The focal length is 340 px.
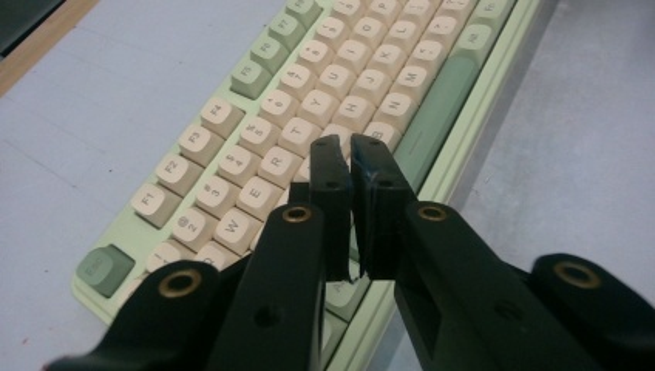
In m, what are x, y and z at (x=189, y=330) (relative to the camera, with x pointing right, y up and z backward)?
(-0.022, -0.023, -0.052)

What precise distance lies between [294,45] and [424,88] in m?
0.082

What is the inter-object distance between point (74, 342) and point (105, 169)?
11.1 cm

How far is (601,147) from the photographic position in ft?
0.537

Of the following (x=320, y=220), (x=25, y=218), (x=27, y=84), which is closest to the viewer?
(x=320, y=220)

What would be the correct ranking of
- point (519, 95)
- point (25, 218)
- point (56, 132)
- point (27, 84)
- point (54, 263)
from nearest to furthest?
point (519, 95) < point (54, 263) < point (25, 218) < point (56, 132) < point (27, 84)

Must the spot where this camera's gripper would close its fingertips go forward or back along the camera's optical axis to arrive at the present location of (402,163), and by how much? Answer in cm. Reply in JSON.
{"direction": "forward", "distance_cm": 4.4}

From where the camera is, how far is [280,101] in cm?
17.6

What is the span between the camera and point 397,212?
0.276ft

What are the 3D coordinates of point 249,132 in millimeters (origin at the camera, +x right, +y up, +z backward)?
(-40, 27, -171)

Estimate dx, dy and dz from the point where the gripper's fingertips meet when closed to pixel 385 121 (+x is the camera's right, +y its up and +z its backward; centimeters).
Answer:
(2.4, 2.8, -5.9)

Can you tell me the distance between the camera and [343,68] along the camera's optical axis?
18.0 cm

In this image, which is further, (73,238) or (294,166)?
(73,238)

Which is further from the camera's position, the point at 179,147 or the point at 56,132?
the point at 56,132

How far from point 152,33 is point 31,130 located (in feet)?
0.411

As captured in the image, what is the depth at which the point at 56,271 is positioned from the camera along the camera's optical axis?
0.669 ft

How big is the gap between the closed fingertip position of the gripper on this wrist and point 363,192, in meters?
0.020

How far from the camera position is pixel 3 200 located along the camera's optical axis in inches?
9.47

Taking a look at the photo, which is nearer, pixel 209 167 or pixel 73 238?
pixel 209 167

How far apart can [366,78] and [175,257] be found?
12.8 centimetres

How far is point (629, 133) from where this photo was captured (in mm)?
163

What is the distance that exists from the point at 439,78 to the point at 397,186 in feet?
0.361

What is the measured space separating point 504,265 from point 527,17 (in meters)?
0.179

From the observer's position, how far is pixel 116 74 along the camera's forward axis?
276 mm

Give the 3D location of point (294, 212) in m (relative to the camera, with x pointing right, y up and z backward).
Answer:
(-0.008, -0.006, -0.080)

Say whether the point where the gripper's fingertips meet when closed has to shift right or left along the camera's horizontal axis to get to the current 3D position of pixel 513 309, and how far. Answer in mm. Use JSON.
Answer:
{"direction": "right", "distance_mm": 25}

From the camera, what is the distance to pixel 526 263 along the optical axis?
0.149 m
